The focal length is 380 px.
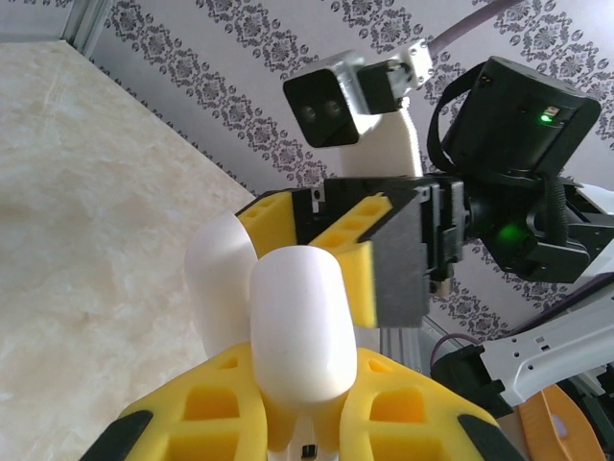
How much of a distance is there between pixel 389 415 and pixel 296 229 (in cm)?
15.2

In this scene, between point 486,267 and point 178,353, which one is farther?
point 486,267

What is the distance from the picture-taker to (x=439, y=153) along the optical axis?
23.9 cm

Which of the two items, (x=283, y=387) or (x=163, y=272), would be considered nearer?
(x=283, y=387)

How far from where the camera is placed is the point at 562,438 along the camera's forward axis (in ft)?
2.517

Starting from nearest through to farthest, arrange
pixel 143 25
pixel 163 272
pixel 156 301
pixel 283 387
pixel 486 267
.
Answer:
pixel 283 387 → pixel 156 301 → pixel 163 272 → pixel 143 25 → pixel 486 267

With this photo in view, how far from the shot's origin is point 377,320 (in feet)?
0.473

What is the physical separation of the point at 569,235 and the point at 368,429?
0.841 feet

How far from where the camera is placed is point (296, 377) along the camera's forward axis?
0.210 feet

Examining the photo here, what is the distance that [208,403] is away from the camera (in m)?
0.069

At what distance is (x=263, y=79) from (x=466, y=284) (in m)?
0.548

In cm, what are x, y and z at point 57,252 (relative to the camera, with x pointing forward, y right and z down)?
(35.7, -23.2, 1.8)

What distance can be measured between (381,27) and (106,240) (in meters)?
0.498

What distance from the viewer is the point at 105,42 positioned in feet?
2.191

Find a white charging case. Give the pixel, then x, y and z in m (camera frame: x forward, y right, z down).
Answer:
(297,322), at (0.068, 0.000, 0.016)

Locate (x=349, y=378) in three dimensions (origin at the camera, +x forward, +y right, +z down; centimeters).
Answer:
(6.8, 0.9, 2.6)

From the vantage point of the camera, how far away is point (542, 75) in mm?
217

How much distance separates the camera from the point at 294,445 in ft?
0.230
